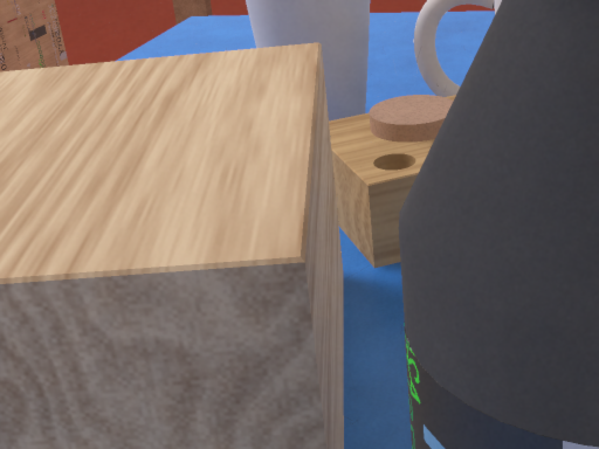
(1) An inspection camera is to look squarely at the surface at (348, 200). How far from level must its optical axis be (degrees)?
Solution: 0
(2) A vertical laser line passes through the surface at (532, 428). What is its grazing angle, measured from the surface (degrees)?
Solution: 3
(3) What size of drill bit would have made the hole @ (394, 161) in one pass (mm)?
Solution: 16
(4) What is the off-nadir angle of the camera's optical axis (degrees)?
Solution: 64
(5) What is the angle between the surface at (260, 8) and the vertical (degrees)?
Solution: 5
